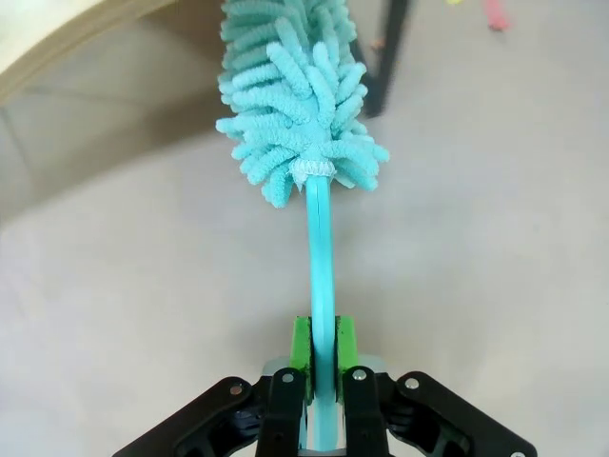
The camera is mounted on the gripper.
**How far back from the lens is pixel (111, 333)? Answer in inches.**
That's 10.2 in.

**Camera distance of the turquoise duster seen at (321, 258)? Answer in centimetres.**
That's 13.5 cm.

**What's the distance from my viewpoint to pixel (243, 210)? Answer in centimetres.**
About 23.3 cm.

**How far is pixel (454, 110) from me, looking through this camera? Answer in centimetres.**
It's 20.0 cm away.

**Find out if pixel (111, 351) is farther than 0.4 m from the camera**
no

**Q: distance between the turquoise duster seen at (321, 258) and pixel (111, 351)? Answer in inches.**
I'd say 8.9 in.

